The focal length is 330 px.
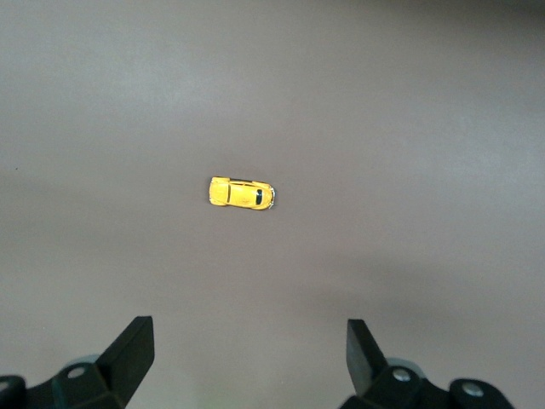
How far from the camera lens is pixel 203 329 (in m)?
0.612

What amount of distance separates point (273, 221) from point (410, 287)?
0.274 meters

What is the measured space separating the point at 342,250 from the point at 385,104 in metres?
0.260

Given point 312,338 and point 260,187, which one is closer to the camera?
point 260,187

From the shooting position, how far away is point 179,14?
53.7cm

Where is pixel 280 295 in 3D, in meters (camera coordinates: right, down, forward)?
(0.011, 0.162, 0.599)

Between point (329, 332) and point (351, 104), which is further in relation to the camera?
point (329, 332)

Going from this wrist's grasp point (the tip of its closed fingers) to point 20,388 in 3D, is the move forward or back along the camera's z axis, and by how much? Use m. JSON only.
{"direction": "back", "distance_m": 0.052}

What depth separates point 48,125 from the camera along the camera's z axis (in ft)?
1.861

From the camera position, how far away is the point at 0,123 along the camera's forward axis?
22.39 inches

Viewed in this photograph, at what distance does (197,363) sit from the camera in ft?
2.040

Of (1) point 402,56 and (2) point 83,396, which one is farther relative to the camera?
(1) point 402,56

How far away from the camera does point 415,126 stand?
1.814 ft

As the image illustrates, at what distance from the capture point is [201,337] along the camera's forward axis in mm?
614

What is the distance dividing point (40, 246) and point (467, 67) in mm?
808

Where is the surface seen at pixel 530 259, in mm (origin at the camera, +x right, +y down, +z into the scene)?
(453, 95, 578)

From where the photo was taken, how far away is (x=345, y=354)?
61.1 cm

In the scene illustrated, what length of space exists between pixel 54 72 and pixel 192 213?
0.333 metres

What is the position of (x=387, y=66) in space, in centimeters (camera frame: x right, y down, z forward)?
(18.7, -22.9, 54.1)

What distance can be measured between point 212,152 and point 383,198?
0.306 m

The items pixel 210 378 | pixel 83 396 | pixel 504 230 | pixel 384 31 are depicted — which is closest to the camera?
pixel 83 396

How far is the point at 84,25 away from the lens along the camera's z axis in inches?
21.38

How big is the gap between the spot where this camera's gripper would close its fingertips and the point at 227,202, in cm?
39.5

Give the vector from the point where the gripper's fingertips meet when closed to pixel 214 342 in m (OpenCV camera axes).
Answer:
(-0.103, 0.197, 0.451)

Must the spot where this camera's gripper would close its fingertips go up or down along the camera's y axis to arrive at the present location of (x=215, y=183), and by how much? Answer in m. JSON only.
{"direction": "up", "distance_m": 0.097}

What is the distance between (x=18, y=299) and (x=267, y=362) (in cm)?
48.3

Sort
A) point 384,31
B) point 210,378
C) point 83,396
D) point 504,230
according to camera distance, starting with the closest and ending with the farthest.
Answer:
point 83,396 → point 384,31 → point 504,230 → point 210,378
